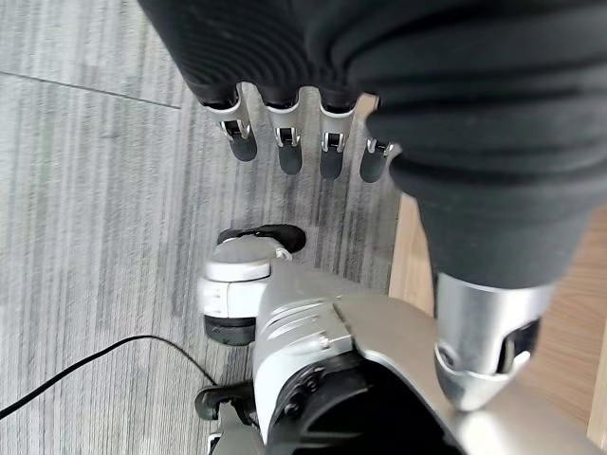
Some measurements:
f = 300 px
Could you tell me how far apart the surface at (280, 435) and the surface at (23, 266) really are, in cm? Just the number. 64
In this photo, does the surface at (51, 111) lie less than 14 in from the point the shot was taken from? No
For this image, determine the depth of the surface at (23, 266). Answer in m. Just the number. 0.52
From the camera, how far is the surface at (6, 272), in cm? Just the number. 52
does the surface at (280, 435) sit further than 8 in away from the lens No
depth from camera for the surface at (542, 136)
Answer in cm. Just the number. 4
